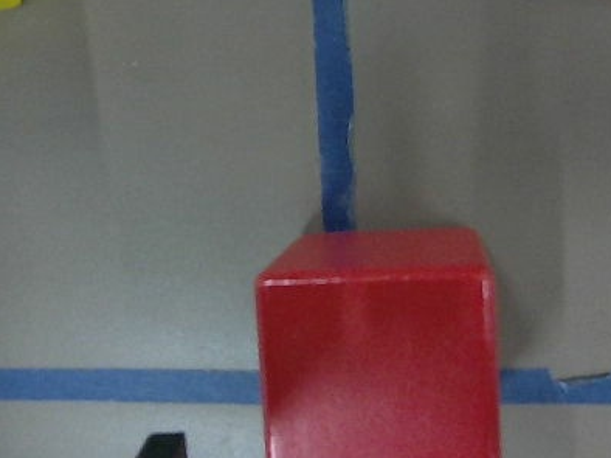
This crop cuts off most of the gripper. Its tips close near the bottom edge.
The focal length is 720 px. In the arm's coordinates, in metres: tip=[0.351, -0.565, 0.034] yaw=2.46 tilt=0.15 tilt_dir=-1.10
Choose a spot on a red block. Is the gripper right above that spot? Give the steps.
Red block: at (379, 346)
Spot straight below the gripper: (402, 444)
Error right in the image ≈ -0.005 m
Error up in the image ≈ 0.025 m
Image right, in the arm's axes = (cos(yaw), sin(yaw)) = (cos(2.46), sin(2.46)) = (-0.777, 0.630)
Image up, in the arm's axes = (-sin(yaw), cos(yaw)) = (-0.630, -0.777)
Move = error right × image right + error up × image up = -0.005 × (-0.777, 0.630) + 0.025 × (-0.630, -0.777) = (-0.012, -0.023) m
Target = tip + move = (0.351, -0.565) + (-0.012, -0.023) = (0.339, -0.588) m
Distance to move = √((-0.012)² + (-0.023)²) = 0.026 m
Lined up (within 0.02 m)? 0.026 ≥ 0.02, so no
